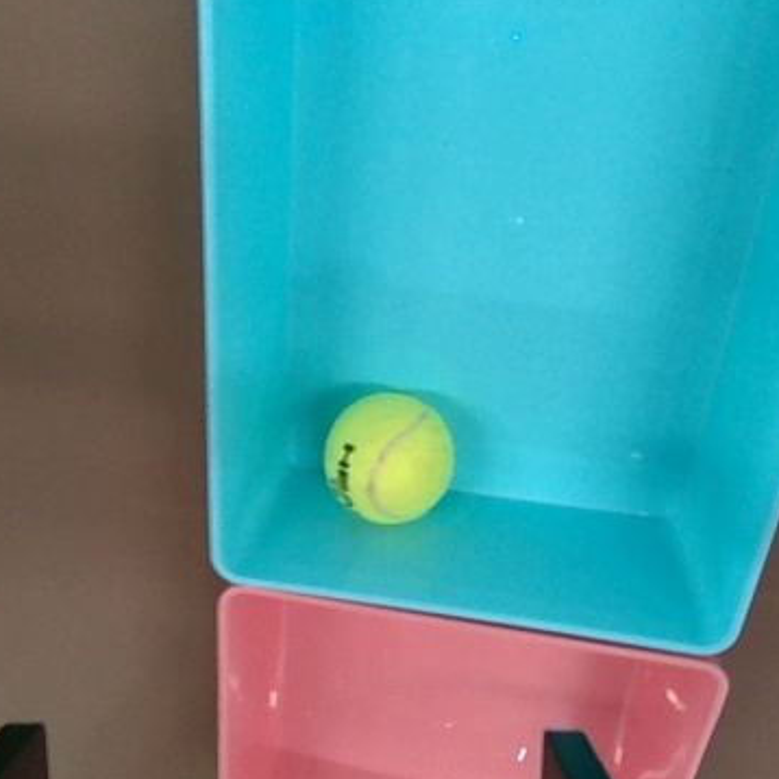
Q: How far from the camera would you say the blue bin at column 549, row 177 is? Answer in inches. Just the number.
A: 15.0
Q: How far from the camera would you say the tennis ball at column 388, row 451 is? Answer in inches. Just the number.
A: 16.2
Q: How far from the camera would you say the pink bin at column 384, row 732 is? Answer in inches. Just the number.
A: 21.5
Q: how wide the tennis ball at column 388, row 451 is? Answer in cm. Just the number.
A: 6.5
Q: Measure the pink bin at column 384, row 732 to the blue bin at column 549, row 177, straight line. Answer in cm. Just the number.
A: 35.7
